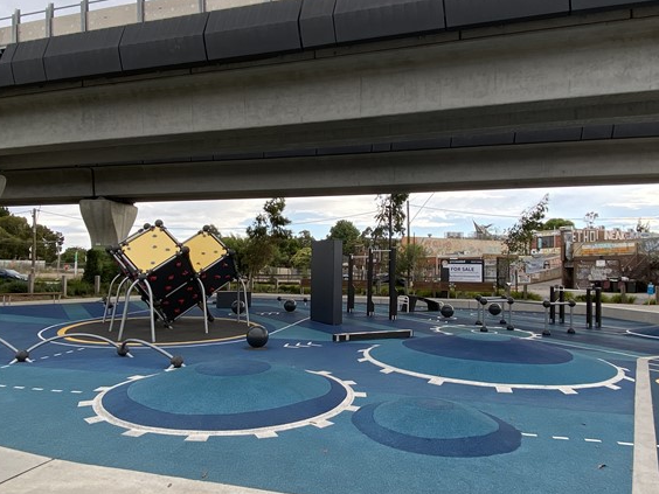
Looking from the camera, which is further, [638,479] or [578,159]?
[578,159]

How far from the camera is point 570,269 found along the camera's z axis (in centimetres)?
4808

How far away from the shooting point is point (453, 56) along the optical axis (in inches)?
489

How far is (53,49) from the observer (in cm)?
1452

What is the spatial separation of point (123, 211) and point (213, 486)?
92.5ft

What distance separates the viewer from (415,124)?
15.2 m

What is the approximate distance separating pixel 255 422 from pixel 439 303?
65.7ft

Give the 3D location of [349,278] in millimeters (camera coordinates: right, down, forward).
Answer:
(972, 1510, 21695)

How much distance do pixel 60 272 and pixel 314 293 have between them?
223 ft

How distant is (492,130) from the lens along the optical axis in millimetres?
15153

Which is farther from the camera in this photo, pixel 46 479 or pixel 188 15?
pixel 188 15

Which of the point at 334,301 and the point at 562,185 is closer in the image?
the point at 334,301

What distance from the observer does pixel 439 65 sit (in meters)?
12.6

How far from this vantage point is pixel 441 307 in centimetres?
2132

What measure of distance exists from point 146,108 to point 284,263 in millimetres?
55431

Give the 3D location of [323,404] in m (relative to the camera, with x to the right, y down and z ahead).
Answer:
(-0.09, 2.31, 6.62)

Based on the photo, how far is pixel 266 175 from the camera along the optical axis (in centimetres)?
2357

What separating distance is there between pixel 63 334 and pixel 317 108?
9.99 m

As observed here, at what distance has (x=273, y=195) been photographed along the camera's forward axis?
2570cm

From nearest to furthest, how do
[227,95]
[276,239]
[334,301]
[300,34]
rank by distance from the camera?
[300,34], [227,95], [334,301], [276,239]

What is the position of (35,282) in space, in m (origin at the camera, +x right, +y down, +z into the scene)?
(-20.01, 2.40, 30.79)

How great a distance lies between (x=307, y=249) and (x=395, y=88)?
2138 inches

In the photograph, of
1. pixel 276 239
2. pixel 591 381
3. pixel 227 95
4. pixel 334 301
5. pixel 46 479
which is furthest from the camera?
pixel 276 239
